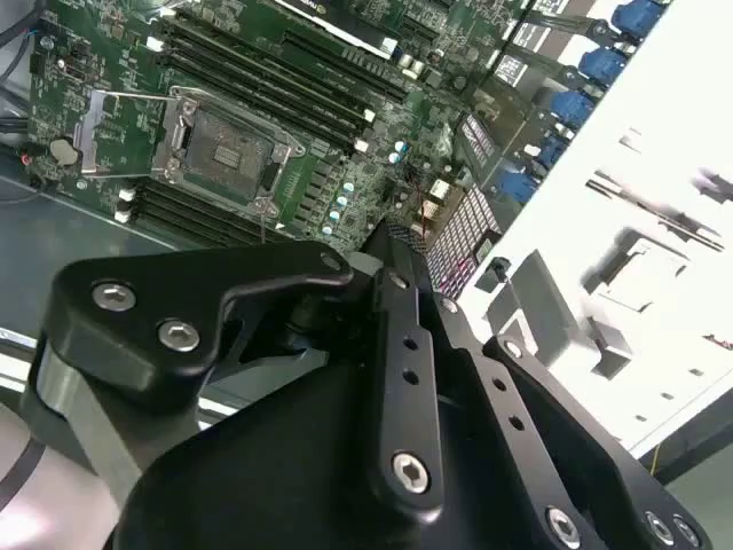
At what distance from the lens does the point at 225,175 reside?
349 mm

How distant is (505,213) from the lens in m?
0.22

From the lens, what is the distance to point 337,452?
73mm

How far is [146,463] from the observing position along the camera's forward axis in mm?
63

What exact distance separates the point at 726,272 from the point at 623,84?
33.1 centimetres

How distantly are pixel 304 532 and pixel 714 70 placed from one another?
0.40 metres

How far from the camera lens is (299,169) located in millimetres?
348

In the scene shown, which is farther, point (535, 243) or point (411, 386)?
point (535, 243)

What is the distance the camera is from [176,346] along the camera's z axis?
7.1cm

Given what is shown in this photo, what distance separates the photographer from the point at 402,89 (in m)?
0.31

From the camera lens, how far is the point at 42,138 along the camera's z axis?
342mm

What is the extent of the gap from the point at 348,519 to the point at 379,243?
0.11 meters

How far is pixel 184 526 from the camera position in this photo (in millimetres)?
52

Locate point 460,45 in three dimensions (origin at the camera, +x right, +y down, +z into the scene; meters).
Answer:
(0.063, -0.149, 0.297)

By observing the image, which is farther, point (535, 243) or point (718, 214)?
point (718, 214)

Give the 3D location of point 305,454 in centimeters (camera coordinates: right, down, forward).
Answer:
(-0.9, 2.8, 6.9)

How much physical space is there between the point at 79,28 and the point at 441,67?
0.24 meters

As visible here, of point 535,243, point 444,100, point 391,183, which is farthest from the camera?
point 391,183

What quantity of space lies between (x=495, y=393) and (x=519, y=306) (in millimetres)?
299

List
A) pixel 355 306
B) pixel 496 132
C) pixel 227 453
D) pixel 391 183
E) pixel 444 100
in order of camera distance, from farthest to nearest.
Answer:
1. pixel 391 183
2. pixel 444 100
3. pixel 496 132
4. pixel 355 306
5. pixel 227 453

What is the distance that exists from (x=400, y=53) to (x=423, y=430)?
234mm

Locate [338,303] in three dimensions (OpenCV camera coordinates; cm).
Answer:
(-0.7, 0.8, 11.4)

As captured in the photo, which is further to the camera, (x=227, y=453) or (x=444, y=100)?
(x=444, y=100)
